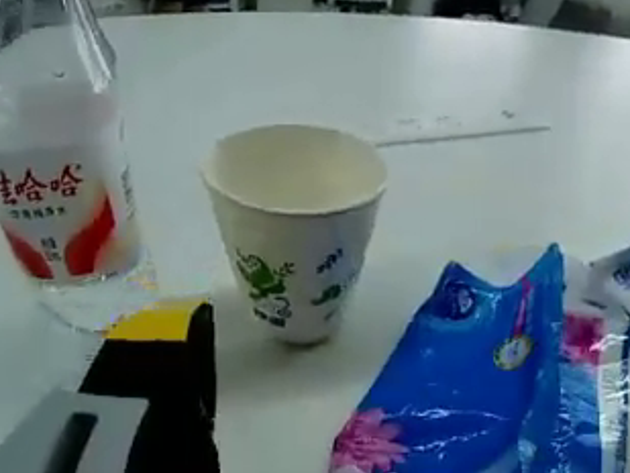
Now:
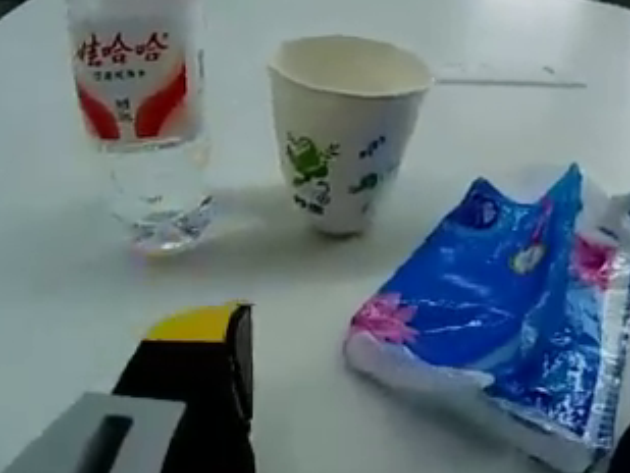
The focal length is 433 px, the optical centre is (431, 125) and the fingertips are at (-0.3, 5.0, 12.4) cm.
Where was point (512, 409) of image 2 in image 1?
out of view
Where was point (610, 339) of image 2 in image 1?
[609, 420]
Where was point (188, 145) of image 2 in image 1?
[129, 274]
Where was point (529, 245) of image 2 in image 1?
[512, 336]
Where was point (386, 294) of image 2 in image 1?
[366, 411]
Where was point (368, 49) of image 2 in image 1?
[313, 143]
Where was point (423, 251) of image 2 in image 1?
[399, 354]
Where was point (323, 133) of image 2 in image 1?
[274, 252]
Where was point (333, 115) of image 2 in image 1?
[282, 234]
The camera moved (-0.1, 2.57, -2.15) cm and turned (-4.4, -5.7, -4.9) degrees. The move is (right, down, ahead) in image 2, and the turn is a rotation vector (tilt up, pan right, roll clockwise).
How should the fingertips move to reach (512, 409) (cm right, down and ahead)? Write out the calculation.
In image 1: out of view, so can't triangulate
Depth by eye ~ 10.9 cm
Right of the camera ~ 2.4 cm
Down from the camera ~ 8.6 cm
Offset = (right, down, depth) - fingertips = (2.4, 8.6, 10.9) - (-0.3, 5.0, 12.4) = (2.7, 3.6, -1.5) cm
Between the fingers? no
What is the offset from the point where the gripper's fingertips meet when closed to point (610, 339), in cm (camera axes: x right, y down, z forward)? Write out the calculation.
In image 1: (609, 420)
Lens distortion: too large to triangulate
Depth by eye ~ 16.8 cm
Right of the camera ~ 8.2 cm
Down from the camera ~ 9.8 cm
Offset = (right, down, depth) - fingertips = (8.2, 9.8, 16.8) - (-0.3, 5.0, 12.4) = (8.5, 4.8, 4.4) cm
Between the fingers? no
